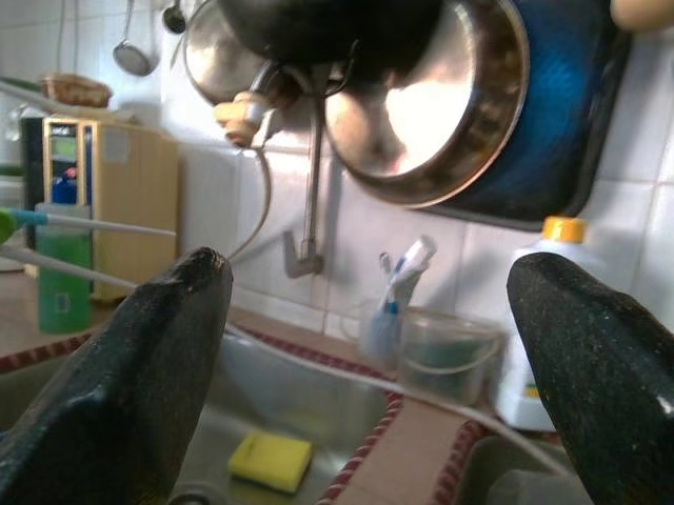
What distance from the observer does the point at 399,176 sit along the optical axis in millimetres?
505

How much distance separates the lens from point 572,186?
0.454 m

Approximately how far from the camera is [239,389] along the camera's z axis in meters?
0.633

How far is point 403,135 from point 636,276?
30.5cm

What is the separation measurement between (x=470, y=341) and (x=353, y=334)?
0.222 m

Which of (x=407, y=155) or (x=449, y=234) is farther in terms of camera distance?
(x=449, y=234)

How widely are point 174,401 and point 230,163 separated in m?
0.691

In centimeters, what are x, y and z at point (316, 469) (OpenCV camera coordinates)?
(-2.9, 29.8, 55.8)

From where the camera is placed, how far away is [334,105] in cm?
56.4

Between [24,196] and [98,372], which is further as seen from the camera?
[24,196]

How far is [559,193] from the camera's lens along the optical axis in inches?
18.06

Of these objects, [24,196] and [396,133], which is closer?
[396,133]

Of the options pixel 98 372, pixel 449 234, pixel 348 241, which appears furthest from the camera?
pixel 348 241

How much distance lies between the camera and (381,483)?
1.155ft

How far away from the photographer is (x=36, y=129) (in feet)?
2.252

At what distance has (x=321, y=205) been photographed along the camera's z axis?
0.641 m

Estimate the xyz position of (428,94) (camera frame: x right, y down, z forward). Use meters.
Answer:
(0.099, -0.167, 0.467)

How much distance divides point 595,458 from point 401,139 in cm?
45.7

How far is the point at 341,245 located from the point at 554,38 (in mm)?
366

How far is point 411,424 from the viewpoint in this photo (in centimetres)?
44.2

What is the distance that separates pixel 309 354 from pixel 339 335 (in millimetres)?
74

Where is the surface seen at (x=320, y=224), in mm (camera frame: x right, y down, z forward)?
(-27, -32, 646)

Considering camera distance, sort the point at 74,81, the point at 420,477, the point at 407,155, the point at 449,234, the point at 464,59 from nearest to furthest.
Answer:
the point at 420,477 < the point at 464,59 < the point at 407,155 < the point at 449,234 < the point at 74,81
